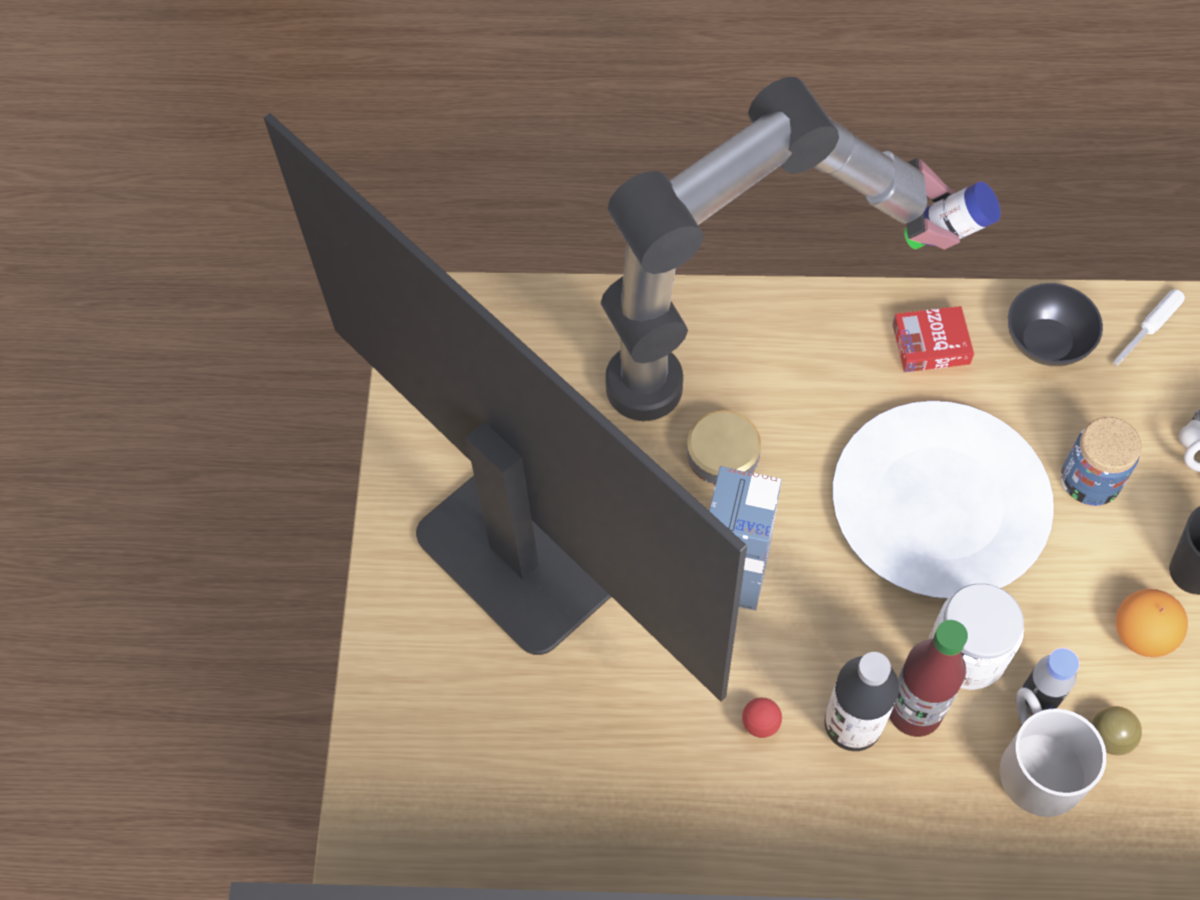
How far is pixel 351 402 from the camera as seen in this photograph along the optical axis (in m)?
2.667

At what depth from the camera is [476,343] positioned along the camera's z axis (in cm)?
141.1

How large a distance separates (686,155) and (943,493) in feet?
4.098

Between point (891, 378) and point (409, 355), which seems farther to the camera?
point (891, 378)

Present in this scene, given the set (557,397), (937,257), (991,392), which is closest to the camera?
(557,397)

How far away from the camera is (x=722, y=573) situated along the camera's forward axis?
131.0 centimetres

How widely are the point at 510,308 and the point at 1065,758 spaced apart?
0.832 metres

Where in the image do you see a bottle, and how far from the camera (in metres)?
[861,702], 1.558 metres

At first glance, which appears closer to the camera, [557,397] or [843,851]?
[557,397]

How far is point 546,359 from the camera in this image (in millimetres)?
1910

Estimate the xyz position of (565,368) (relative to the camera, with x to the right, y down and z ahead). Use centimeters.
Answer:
(-4.2, -9.9, 190.4)

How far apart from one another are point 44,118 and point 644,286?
1.771 meters

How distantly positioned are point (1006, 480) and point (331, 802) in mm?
837

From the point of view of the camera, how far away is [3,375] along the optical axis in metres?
2.710

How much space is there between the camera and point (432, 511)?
5.940ft

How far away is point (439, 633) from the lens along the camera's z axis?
175.3 centimetres

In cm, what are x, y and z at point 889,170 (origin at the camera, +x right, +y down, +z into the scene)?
(32.7, -31.6, 177.8)

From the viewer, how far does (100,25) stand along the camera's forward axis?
10.063 ft
